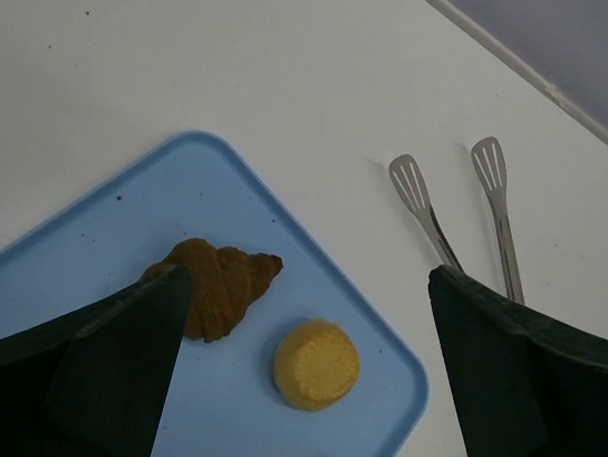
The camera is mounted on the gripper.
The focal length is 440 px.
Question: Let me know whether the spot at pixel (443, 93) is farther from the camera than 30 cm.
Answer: yes

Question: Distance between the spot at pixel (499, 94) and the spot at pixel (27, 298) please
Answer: 52.1 cm

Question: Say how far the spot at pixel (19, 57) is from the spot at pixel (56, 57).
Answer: 2.3 cm

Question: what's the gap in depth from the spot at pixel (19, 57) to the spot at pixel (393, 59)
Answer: 13.9 cm

